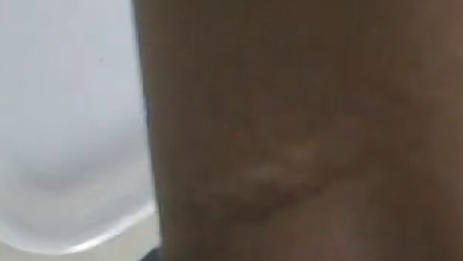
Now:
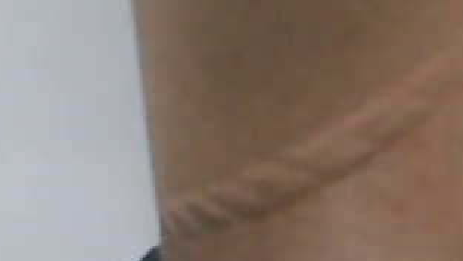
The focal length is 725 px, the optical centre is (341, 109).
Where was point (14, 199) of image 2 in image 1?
out of view
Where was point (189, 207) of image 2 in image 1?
moved
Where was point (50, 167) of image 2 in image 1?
out of view
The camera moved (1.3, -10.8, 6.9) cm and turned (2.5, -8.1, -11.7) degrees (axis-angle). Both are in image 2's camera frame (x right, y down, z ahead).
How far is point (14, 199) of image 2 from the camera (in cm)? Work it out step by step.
Same point in image 1: out of view, so can't triangulate
Depth by eye ~ 18.5 cm
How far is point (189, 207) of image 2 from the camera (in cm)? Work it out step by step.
Same point in image 1: it moved, so can't triangulate
Depth by eye ~ 8.5 cm
